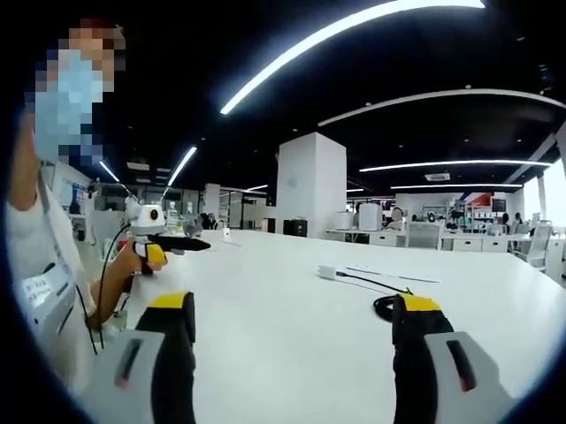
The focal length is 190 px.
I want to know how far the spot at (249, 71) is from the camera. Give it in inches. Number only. 76.0
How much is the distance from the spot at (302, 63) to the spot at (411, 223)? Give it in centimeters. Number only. 238.6
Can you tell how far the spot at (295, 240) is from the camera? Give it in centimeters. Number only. 128.4
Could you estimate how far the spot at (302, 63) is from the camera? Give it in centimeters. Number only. 179.2
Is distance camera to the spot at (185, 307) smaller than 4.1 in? yep
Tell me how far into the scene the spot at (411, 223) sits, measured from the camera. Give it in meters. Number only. 1.818
